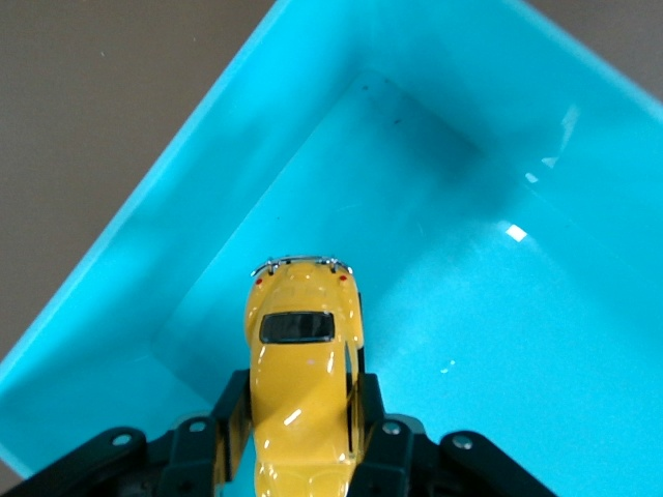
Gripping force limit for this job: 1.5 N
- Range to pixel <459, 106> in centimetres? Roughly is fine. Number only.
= 20
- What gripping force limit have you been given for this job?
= My gripping force limit for this job is 1.5 N.
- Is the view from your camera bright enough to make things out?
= Yes, well lit with some glare.
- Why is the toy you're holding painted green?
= The toy I'm holding isn't green; it's yellow.
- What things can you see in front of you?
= I can see a toy car, a plastic bin, a brown surface and my black gripper fingers.
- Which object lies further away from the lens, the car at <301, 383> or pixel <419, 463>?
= car at <301, 383>
